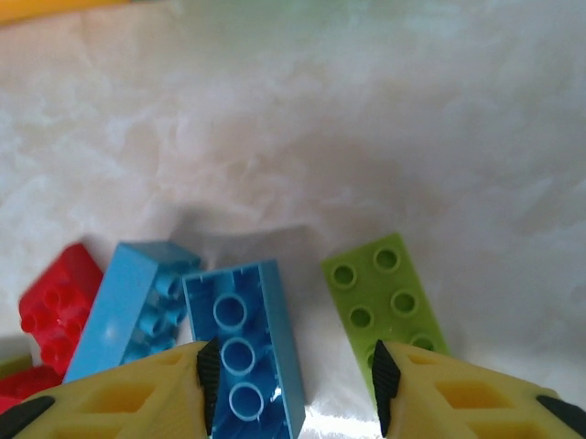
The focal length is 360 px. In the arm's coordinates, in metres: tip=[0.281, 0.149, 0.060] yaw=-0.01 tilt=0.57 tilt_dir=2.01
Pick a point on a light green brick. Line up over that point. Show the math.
Light green brick: pixel (385, 288)
Going straight down, the gripper lands at: (328, 319)
Gap right in the picture: about 0.022 m
Gap up in the picture: about 0.013 m
Picture right, in the arm's axes = (cos(yaw), sin(yaw)) = (cos(-0.01), sin(-0.01)) = (1.000, -0.010)
Picture up, in the arm's axes = (-sin(yaw), cos(yaw)) = (0.010, 1.000)
Move = gap right * picture right + gap up * picture up = 0.022 * (1.000, -0.010) + 0.013 * (0.010, 1.000) = (0.022, 0.013) m
Goal = tip + move = (0.281, 0.149) + (0.022, 0.013) = (0.303, 0.162) m
Length of the move = sqrt(0.022^2 + 0.013^2) = 0.026 m
Already lined up (within 0.02 m)? 0.026 >= 0.02, so no
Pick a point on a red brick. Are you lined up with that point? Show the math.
Red brick: pixel (55, 297)
Going straight down, the gripper lands at: (328, 319)
Gap right in the picture: about -0.116 m
Gap up in the picture: about 0.007 m
Picture right, in the arm's axes = (cos(yaw), sin(yaw)) = (cos(-0.01), sin(-0.01)) = (1.000, -0.010)
Picture up, in the arm's axes = (-sin(yaw), cos(yaw)) = (0.010, 1.000)
Move = gap right * picture right + gap up * picture up = -0.116 * (1.000, -0.010) + 0.007 * (0.010, 1.000) = (-0.116, 0.008) m
Goal = tip + move = (0.281, 0.149) + (-0.116, 0.008) = (0.165, 0.157) m
Length of the move = sqrt((-0.116)^2 + 0.008^2) = 0.116 m
Lined up (within 0.02 m)? 0.116 >= 0.02, so no
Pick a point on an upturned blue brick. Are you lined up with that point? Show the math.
Upturned blue brick: pixel (243, 348)
Going straight down, the gripper lands at: (328, 319)
Gap right in the picture: about -0.030 m
Gap up in the picture: about -0.009 m
Picture right, in the arm's axes = (cos(yaw), sin(yaw)) = (cos(-0.01), sin(-0.01)) = (1.000, -0.010)
Picture up, in the arm's axes = (-sin(yaw), cos(yaw)) = (0.010, 1.000)
Move = gap right * picture right + gap up * picture up = -0.030 * (1.000, -0.010) + (-0.009) * (0.010, 1.000) = (-0.030, -0.009) m
Goal = tip + move = (0.281, 0.149) + (-0.030, -0.009) = (0.251, 0.140) m
Length of the move = sqrt((-0.030)^2 + (-0.009)^2) = 0.031 m
Lined up (within 0.02 m)? 0.031 >= 0.02, so no
